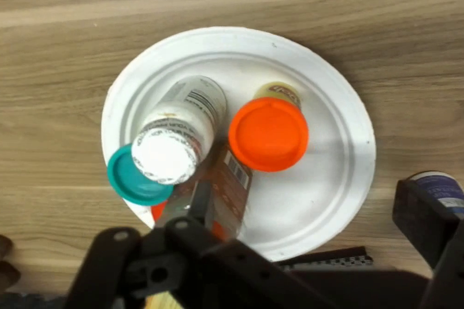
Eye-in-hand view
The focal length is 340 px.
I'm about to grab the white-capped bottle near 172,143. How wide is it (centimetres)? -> 4.2 cm
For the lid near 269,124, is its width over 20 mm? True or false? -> True
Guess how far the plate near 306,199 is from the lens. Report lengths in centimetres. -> 30.1 cm
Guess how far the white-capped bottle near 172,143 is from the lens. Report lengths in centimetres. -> 19.3 cm
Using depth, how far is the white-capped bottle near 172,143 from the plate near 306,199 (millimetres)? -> 153 mm
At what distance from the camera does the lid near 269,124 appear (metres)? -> 0.214 m
